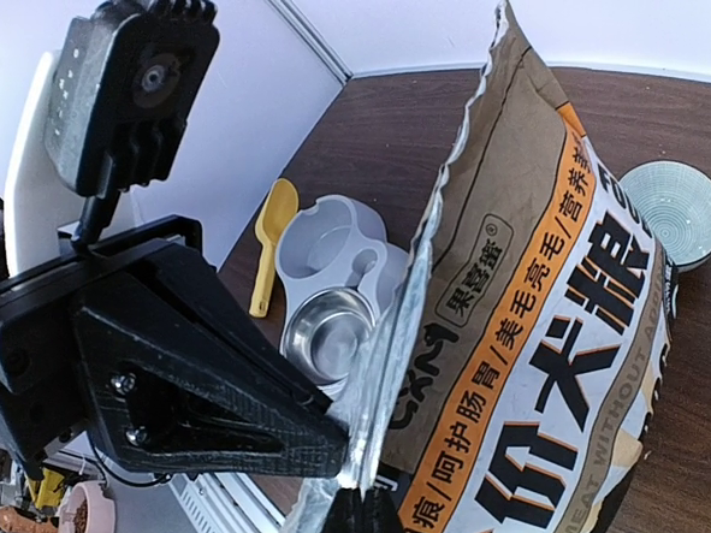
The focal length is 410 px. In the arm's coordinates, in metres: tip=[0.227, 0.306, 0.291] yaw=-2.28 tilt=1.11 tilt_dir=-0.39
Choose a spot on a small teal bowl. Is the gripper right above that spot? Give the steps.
Small teal bowl: pixel (676, 197)
Where the gripper would land: (439, 508)
Offset right in the image ≈ 0.200 m
Offset up in the image ≈ 0.222 m
Image right, in the arm's axes = (cos(yaw), sin(yaw)) = (cos(-2.28), sin(-2.28)) = (-0.651, -0.759)
Image up, in the arm's axes = (-sin(yaw), cos(yaw)) = (0.759, -0.651)
Move = offset right · image right + offset up · image up = 0.200 · (-0.651, -0.759) + 0.222 · (0.759, -0.651) = (0.038, -0.296) m
Target = tip + move = (0.227, 0.306) + (0.038, -0.296) = (0.265, 0.010) m
Length of the move = √(0.038² + (-0.296)²) = 0.298 m
Lined up (within 0.02 m)? 0.298 ≥ 0.02, so no
